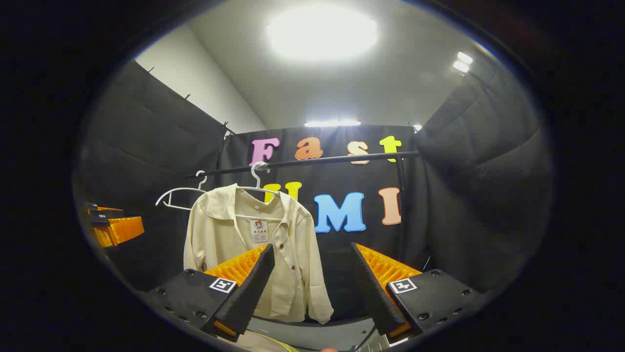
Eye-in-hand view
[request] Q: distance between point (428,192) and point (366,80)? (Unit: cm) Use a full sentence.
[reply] The 3D distance between point (428,192) and point (366,80) comes to 229.8 centimeters.
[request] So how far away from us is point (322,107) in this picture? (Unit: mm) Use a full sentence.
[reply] Point (322,107) lies at roughly 2802 millimeters from the camera.
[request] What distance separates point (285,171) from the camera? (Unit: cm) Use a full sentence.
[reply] Point (285,171) has a depth from the camera of 117.4 centimeters.
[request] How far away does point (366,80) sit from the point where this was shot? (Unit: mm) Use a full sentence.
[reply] Measured from the camera, point (366,80) is 2012 millimeters away.
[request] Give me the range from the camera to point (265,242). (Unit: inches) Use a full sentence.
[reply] Point (265,242) is at a depth of 16.7 inches.
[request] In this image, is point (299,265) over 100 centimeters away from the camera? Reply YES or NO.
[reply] NO
